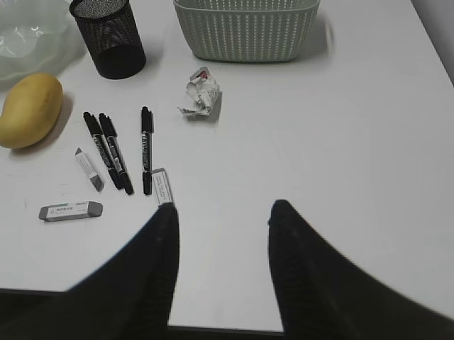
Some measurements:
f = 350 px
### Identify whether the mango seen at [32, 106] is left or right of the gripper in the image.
Left

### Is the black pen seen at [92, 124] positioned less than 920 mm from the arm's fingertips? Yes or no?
Yes

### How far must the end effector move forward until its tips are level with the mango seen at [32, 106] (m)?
About 0.310 m

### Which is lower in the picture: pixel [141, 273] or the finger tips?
Pixel [141, 273]

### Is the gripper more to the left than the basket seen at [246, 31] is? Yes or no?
Yes

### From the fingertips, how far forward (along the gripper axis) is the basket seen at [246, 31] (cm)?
About 40.1 cm

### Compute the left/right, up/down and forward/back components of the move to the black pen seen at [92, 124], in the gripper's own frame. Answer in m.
Left by 0.163 m, down by 0.074 m, forward by 0.329 m

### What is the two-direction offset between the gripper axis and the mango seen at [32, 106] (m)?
Left by 0.223 m, down by 0.044 m

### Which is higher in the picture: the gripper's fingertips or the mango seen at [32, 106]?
The mango seen at [32, 106]

